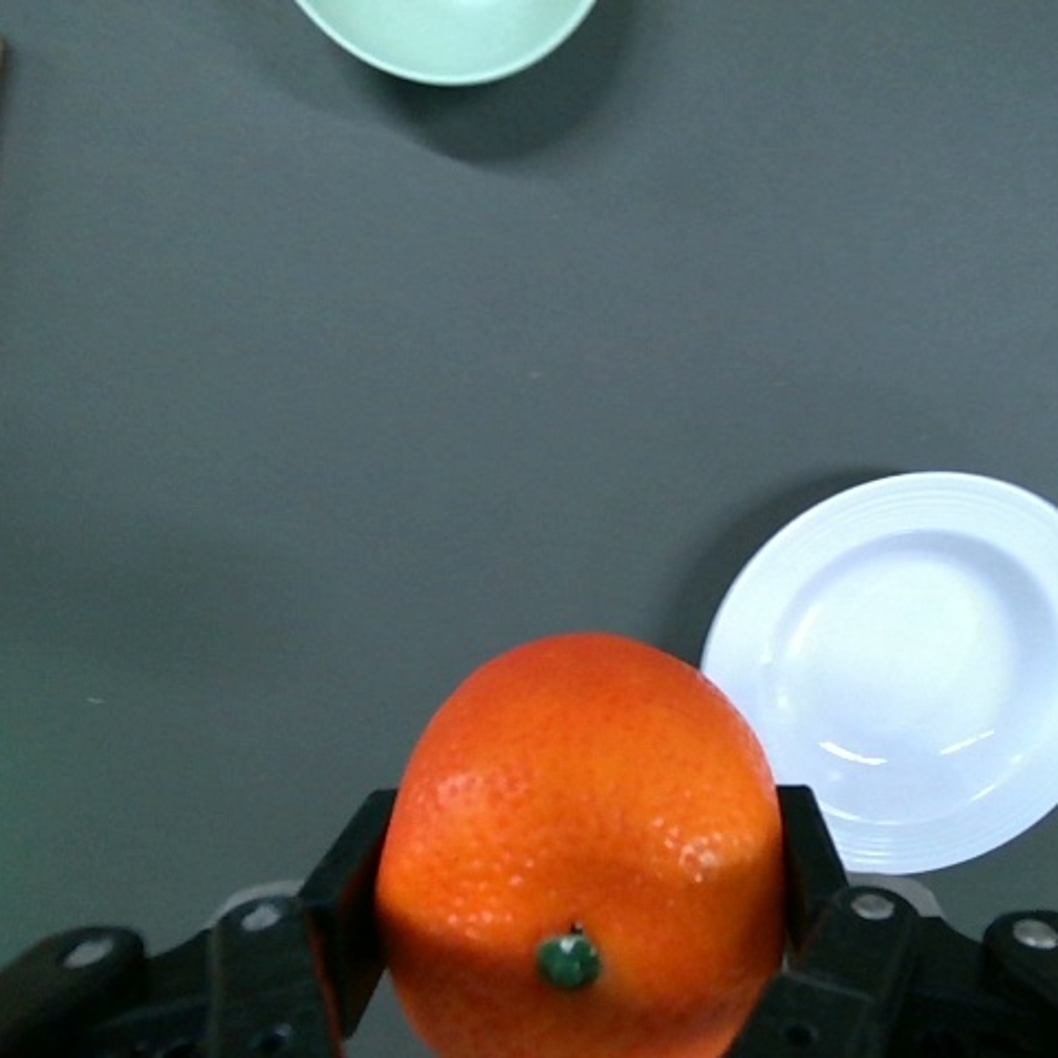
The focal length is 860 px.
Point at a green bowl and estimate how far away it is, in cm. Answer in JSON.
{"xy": [437, 42], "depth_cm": 35.1}
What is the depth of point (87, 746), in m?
0.44
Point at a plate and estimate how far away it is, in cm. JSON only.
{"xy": [918, 649], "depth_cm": 45.5}
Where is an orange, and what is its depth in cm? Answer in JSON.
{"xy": [580, 880], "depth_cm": 11.8}
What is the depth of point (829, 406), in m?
0.42
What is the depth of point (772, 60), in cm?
38.2
